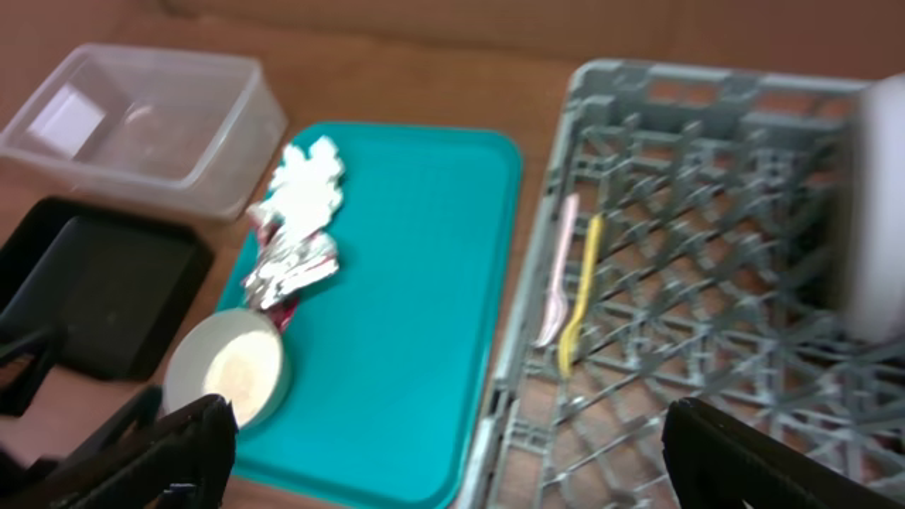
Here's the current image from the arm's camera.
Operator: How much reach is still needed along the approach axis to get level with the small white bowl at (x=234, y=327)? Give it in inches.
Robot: 12.9 in
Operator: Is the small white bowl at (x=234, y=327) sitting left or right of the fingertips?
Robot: Left
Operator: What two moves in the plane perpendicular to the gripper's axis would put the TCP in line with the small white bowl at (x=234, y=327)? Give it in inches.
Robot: 8.8 in left, 7.7 in down
